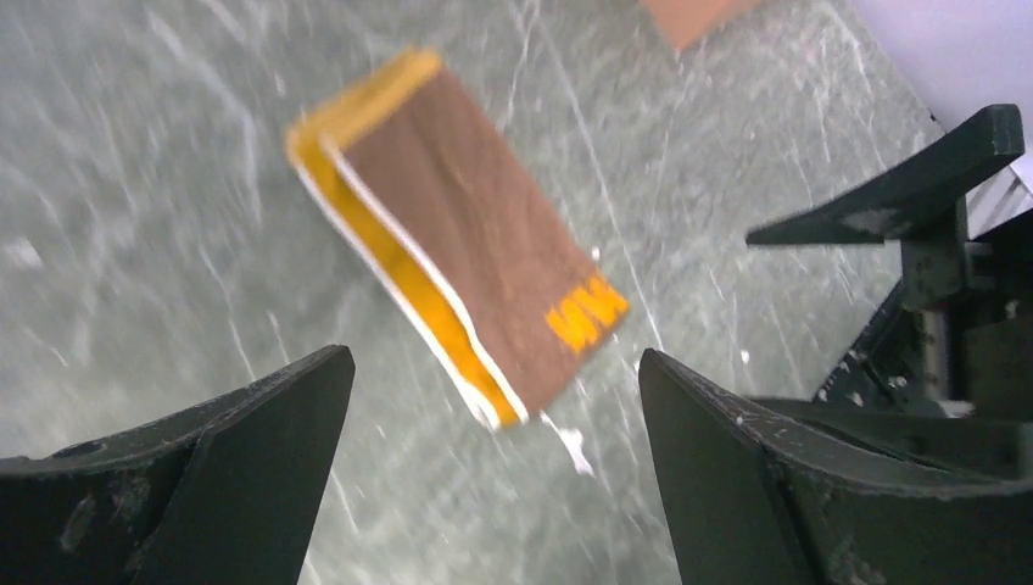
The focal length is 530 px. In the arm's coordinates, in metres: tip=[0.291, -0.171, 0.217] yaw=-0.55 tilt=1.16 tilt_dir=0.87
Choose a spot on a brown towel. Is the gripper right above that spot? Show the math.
Brown towel: at (424, 191)
Where the gripper would land: (396, 396)
Error right in the image: about 0.006 m
Error up in the image: about 0.135 m
Image right, in the arm's axes = (cos(yaw), sin(yaw)) = (cos(-0.55), sin(-0.55)) = (0.853, -0.523)
Image up, in the arm's axes = (-sin(yaw), cos(yaw)) = (0.523, 0.853)
Move = error right * image right + error up * image up = 0.006 * (0.853, -0.523) + 0.135 * (0.523, 0.853) = (0.076, 0.112) m
Goal = tip + move = (0.291, -0.171) + (0.076, 0.112) = (0.367, -0.059) m
Distance to move = sqrt(0.076^2 + 0.112^2) = 0.135 m
Lined up (within 0.02 m)? 0.135 >= 0.02, so no
